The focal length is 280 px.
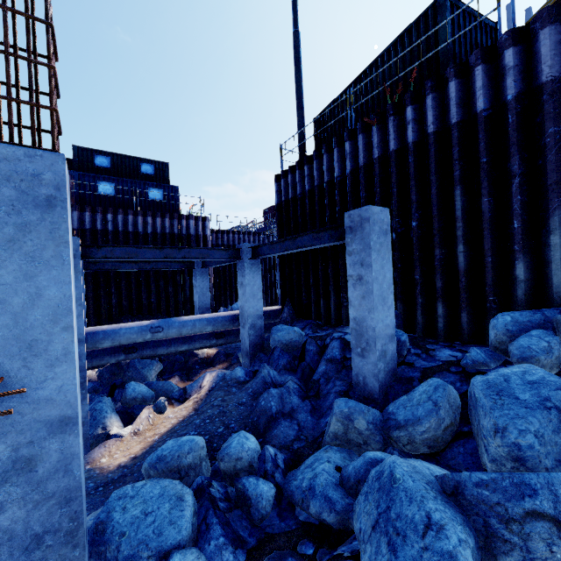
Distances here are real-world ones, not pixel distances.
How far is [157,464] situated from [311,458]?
2257 mm

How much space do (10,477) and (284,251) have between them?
21.2ft

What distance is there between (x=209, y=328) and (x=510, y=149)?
978cm

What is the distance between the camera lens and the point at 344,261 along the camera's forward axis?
29.3 feet

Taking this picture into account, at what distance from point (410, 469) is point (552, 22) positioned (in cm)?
743

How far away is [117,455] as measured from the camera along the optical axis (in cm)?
618

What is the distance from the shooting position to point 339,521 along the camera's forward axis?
3.13 m

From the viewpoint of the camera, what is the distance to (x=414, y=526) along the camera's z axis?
2.14 meters

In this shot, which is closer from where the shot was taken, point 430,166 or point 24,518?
point 24,518

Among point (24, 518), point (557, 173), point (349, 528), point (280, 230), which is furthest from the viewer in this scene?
point (280, 230)

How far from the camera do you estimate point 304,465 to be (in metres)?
4.16

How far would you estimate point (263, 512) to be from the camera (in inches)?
139

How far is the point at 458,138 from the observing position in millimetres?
6062

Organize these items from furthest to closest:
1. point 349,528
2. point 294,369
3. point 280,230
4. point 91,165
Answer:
point 91,165 > point 280,230 > point 294,369 > point 349,528

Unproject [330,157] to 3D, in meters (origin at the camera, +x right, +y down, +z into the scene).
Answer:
(1.68, -4.10, 9.33)

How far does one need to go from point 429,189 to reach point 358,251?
9.53ft

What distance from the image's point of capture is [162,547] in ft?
9.50

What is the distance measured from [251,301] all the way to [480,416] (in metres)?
6.94

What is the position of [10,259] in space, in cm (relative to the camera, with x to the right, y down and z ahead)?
(-231, -18, 239)

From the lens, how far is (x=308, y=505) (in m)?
3.41

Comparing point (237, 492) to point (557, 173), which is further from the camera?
point (557, 173)

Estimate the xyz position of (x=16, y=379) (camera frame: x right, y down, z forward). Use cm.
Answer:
(-225, 84, 239)
